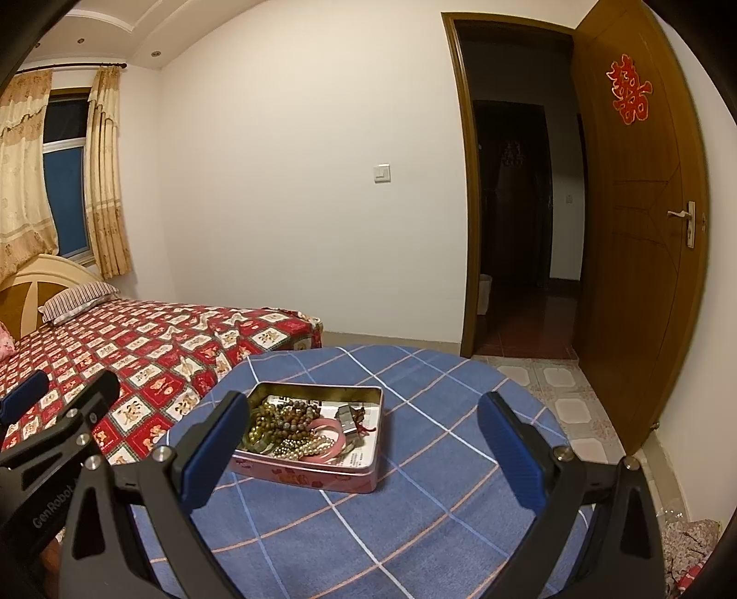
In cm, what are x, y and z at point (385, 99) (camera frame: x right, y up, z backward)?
(13.6, 114.5, -118.2)

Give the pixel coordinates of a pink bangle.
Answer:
(339, 442)

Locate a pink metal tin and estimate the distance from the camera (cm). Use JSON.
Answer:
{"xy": [318, 477], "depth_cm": 27.1}

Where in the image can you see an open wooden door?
(640, 258)

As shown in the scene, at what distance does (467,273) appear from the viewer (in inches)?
56.01

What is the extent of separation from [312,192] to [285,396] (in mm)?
1368

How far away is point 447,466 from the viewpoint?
294mm

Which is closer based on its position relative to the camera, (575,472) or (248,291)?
(575,472)

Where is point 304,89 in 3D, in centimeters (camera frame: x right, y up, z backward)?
(-33.1, 134.0, -126.4)

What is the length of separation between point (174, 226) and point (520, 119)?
3.497m

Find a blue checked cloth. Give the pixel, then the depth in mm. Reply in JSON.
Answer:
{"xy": [415, 461], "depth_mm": 311}

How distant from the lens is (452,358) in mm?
507

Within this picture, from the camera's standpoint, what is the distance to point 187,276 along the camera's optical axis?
2.053m

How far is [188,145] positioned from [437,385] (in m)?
2.350

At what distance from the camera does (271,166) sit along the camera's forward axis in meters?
1.512

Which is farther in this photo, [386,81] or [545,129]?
[545,129]

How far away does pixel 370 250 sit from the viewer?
1534mm

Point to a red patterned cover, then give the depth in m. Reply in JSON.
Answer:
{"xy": [161, 350], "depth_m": 0.614}

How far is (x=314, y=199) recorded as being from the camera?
4.978 ft

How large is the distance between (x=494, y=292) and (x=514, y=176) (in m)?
1.267

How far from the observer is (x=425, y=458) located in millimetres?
314

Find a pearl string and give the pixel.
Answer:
[307,445]

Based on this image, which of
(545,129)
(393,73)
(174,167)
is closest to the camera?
(393,73)
